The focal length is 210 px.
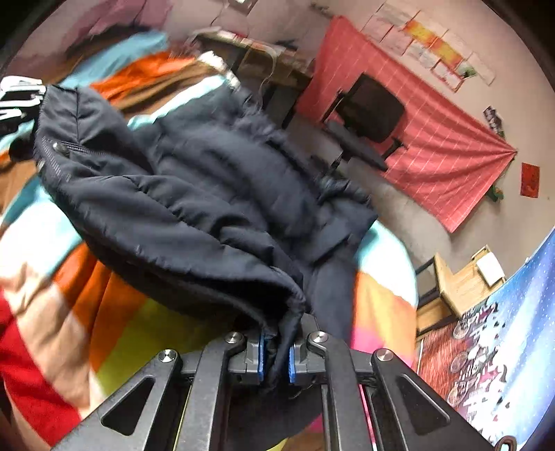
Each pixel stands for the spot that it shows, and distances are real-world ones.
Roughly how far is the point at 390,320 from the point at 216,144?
1.410 ft

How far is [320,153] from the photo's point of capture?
5.917ft

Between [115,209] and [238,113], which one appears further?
[238,113]

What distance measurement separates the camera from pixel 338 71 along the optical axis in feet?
4.13

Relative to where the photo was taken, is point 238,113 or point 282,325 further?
point 238,113

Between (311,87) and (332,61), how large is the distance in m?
0.31

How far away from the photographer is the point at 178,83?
0.44 meters

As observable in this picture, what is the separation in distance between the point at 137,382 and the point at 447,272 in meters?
1.32

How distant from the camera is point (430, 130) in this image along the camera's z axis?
1.20m

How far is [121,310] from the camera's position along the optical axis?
17.8cm

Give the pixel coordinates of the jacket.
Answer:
(207, 194)

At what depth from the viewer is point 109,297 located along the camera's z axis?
0.18m

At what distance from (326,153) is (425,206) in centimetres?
103.2

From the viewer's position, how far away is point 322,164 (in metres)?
1.51

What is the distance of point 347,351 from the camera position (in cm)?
6.4

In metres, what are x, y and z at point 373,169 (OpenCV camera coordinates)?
(0.879, -0.624, 1.657)

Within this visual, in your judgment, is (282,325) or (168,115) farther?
(168,115)

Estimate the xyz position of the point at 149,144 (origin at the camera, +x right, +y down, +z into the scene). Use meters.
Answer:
(-0.215, -0.168, 0.301)
